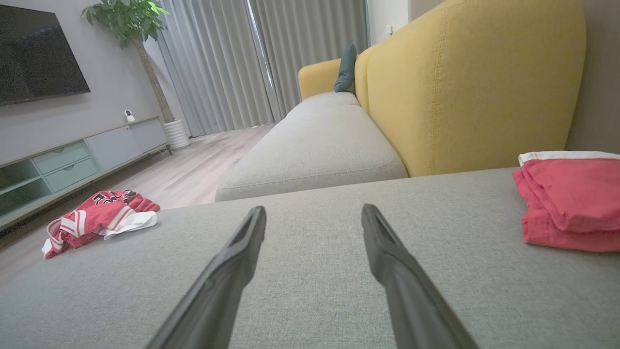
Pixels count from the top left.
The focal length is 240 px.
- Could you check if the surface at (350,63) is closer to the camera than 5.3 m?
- yes
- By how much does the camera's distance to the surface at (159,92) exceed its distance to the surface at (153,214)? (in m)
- 2.66 m
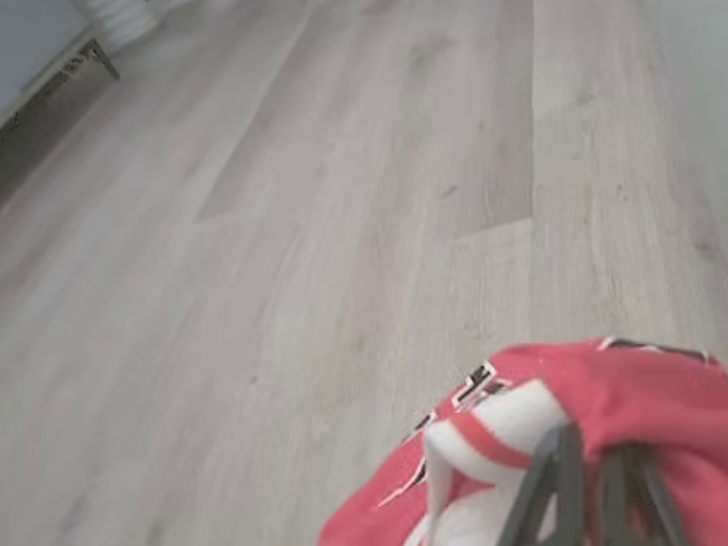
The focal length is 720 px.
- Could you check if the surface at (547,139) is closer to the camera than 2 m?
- yes
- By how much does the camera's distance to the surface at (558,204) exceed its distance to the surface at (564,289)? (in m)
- 0.16 m
